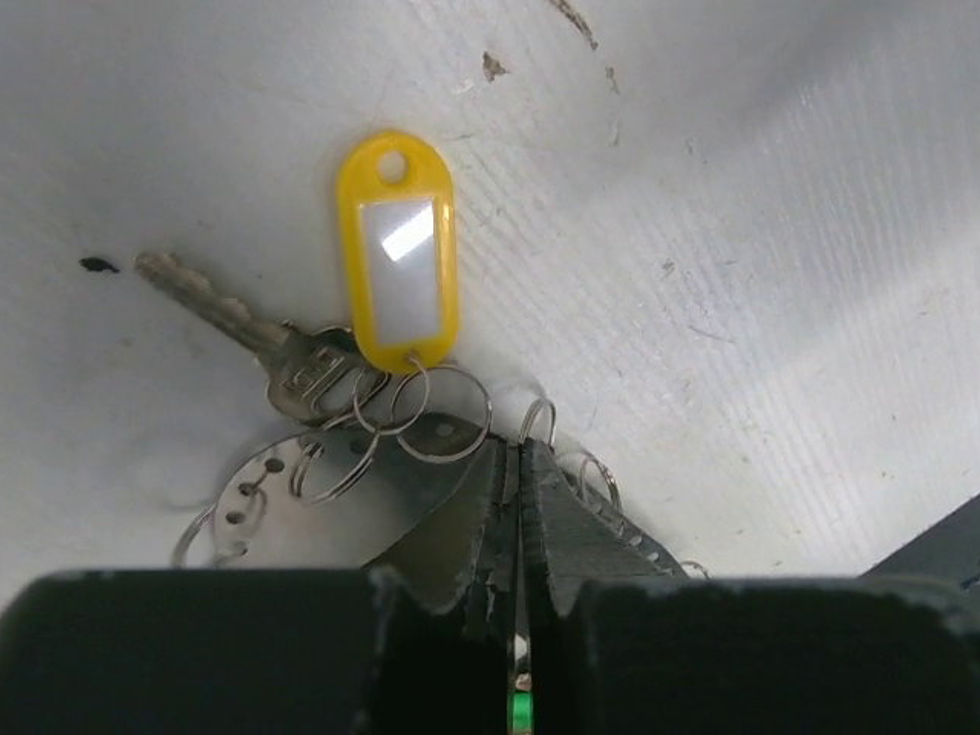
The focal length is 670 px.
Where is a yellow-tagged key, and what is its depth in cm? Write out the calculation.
Location: (395, 176)
Opposite edges: (392, 132), (403, 372)
Apparent size = sqrt((403 - 392)**2 + (372 - 132)**2) = 240 px
Real size ~ 4.8 cm
Distance = focal length * real size / apparent size = 670 * 4.8 / 240 = 13.4 cm
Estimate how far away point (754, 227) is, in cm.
15.5
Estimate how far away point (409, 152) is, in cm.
12.1
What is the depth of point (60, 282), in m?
0.12
